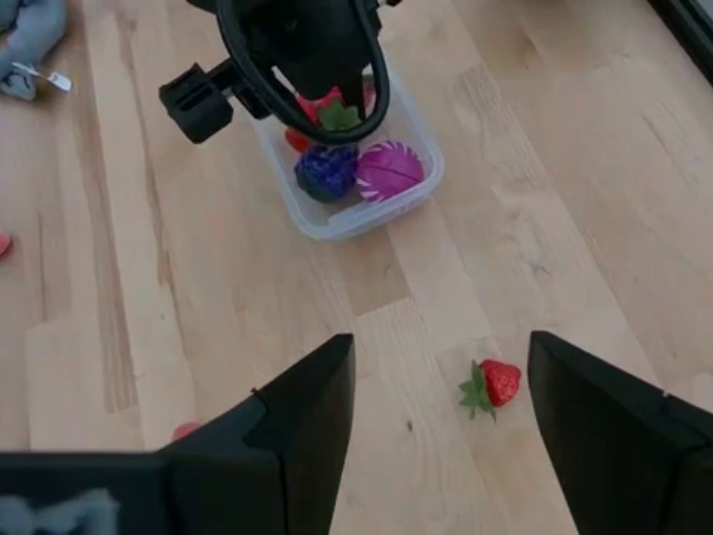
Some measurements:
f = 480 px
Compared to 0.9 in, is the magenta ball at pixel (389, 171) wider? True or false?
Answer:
true
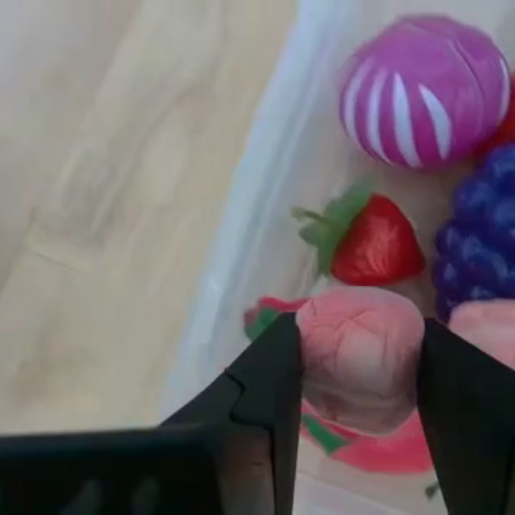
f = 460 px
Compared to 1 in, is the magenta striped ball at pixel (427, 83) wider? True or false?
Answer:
true
